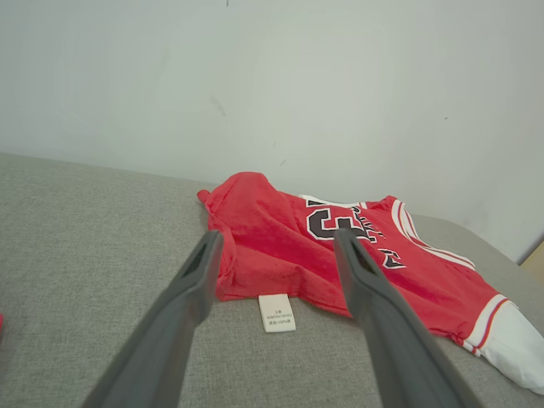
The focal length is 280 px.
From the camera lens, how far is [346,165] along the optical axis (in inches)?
26.28

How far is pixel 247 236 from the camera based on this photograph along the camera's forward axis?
269mm

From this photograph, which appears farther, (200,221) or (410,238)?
(410,238)

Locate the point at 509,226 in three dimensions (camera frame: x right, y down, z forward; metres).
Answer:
(0.880, 0.086, 1.024)

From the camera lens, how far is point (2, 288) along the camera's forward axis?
0.169 meters

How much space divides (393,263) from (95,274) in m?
0.272

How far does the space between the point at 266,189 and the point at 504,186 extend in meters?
0.949

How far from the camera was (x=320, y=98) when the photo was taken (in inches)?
22.04

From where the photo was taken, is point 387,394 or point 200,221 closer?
point 387,394

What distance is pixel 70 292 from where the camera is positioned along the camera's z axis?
0.181m

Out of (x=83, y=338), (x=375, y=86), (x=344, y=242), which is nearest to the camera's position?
(x=344, y=242)

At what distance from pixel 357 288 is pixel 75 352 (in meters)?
0.163

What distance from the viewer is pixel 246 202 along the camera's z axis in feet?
0.920

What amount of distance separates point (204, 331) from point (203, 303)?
0.407 feet

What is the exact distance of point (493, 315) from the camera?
0.933ft

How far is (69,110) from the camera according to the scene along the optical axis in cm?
44.7

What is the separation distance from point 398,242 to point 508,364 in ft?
0.538

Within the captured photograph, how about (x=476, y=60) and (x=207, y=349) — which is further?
(x=476, y=60)

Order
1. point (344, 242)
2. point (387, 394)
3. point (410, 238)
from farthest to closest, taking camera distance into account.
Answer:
point (410, 238) → point (344, 242) → point (387, 394)

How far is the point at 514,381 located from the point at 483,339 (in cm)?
4.4

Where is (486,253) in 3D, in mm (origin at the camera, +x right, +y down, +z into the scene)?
(398, 93, 517)

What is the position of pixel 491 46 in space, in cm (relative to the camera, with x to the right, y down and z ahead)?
(49.1, -35.2, 60.2)

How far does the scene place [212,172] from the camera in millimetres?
580
